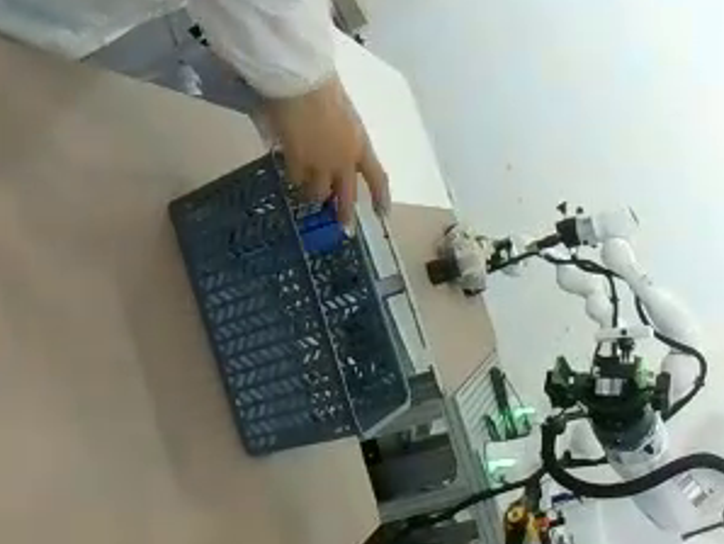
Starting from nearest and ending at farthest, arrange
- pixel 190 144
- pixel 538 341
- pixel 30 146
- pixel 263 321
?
pixel 30 146
pixel 263 321
pixel 190 144
pixel 538 341

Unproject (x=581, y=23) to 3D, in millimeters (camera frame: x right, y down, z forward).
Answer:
(1088, -1216, 4133)

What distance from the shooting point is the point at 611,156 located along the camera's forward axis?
4.104 meters

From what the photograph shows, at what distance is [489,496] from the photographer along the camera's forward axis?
2458 millimetres

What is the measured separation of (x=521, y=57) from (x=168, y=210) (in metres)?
3.634

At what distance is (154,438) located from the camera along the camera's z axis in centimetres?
72.2

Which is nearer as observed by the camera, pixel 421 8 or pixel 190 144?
pixel 190 144

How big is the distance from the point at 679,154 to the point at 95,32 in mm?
3671

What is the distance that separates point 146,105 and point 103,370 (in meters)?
0.344

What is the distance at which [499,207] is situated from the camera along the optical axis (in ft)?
14.046

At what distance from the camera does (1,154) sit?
64.4cm

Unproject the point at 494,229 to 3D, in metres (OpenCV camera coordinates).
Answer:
(0.648, -0.212, 4.293)

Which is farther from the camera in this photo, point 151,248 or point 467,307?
point 467,307

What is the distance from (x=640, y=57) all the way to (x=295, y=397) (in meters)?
3.686

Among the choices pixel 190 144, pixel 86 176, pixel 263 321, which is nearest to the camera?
pixel 86 176

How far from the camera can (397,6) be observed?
14.522ft

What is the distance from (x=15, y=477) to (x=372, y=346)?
1.791ft

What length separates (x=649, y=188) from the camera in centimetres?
403.9

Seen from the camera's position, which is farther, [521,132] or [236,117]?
[521,132]

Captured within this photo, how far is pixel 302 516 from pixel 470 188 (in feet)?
11.498

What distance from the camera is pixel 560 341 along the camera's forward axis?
4012 mm

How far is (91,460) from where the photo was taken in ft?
2.065

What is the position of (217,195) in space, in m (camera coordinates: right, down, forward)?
(-0.140, -0.076, 0.861)
